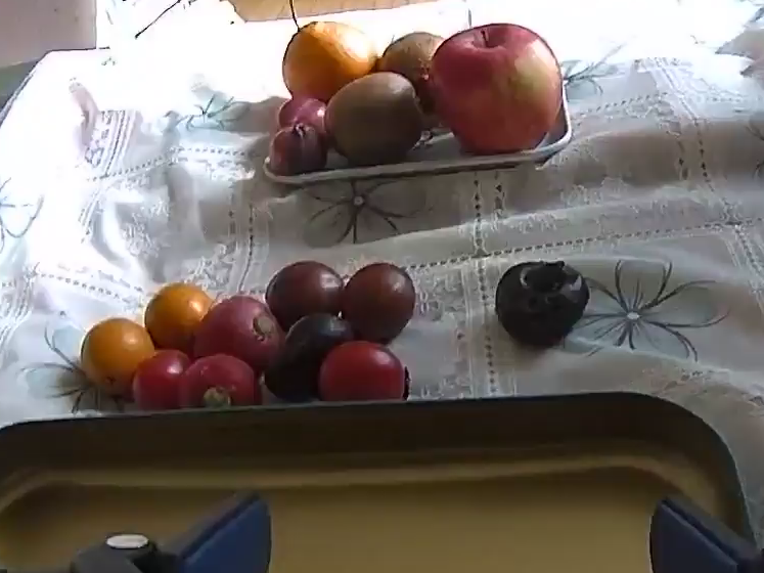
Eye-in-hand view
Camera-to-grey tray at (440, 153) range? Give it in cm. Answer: ~45.1 cm
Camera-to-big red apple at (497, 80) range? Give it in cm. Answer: ~39.6 cm
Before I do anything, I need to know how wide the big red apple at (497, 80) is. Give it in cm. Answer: ~7.2 cm
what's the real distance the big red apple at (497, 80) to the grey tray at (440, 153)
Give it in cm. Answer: ~7.0 cm
